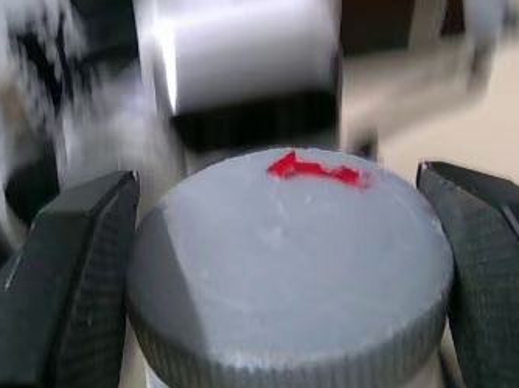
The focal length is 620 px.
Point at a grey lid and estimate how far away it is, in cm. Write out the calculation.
Location: (289, 295)
Edges: (129, 283), (449, 283)
Size in the image = 449 − 129 = 320 px
Actual size ≈ 4.2 cm
Distance from the camera = focal length × actual size / size in the image = 620 × 4.2 / 320 = 8.1 cm
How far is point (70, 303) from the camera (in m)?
0.065
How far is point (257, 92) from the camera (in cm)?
13.5
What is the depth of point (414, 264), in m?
0.082
